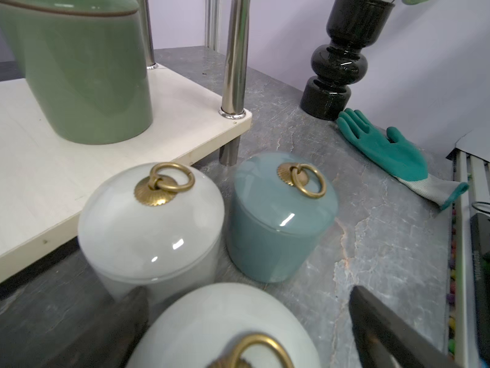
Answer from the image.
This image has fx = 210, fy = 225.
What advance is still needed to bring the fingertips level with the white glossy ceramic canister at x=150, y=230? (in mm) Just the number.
12
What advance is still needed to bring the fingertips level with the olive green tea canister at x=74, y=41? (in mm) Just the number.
80
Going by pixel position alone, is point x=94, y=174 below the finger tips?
no
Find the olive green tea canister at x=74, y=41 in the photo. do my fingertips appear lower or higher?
lower
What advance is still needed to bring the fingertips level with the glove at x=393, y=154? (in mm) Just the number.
263
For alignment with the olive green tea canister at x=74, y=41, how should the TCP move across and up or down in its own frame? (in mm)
left by 99 / up by 102
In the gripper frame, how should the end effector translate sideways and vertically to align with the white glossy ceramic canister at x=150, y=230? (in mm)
left by 43 / up by 27
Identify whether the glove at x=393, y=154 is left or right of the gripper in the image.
right
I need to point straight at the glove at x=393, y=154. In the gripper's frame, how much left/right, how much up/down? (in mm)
right by 249 / down by 29
